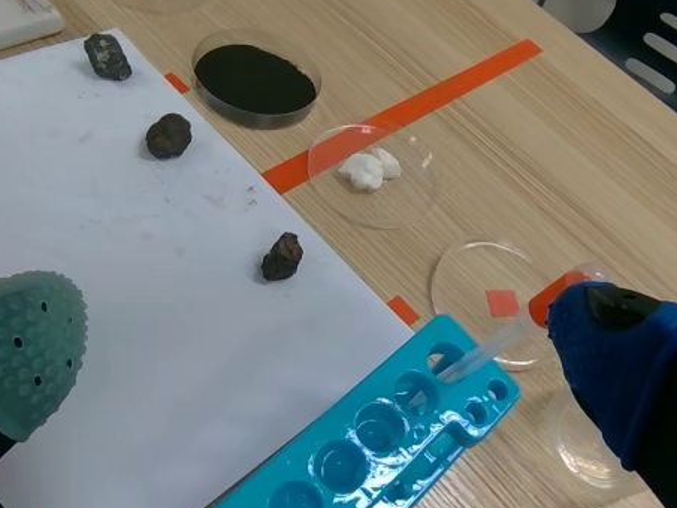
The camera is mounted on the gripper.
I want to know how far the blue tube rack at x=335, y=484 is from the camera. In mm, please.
217 millimetres

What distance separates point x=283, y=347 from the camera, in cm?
31.6 centimetres

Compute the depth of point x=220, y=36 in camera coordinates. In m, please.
0.447 metres

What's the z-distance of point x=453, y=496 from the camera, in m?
0.291 metres

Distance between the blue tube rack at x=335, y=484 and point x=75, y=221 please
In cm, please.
21.0 centimetres

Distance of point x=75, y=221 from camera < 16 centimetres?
No

